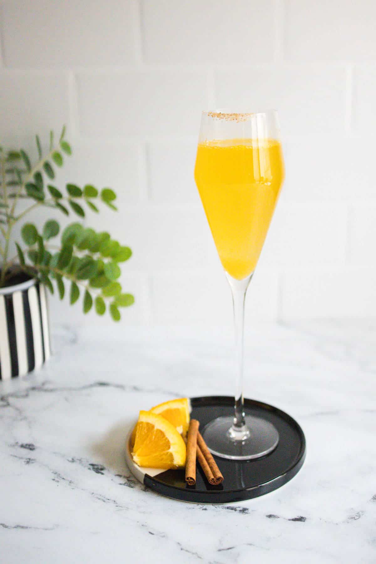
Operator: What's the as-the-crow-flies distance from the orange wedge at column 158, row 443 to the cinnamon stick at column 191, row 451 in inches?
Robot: approx. 1.0 in
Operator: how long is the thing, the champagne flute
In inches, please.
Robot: approx. 9.4 in
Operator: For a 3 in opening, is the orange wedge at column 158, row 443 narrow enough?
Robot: yep
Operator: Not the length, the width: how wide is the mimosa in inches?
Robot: approx. 2.1 in
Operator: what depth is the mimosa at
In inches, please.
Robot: approx. 23.4 in
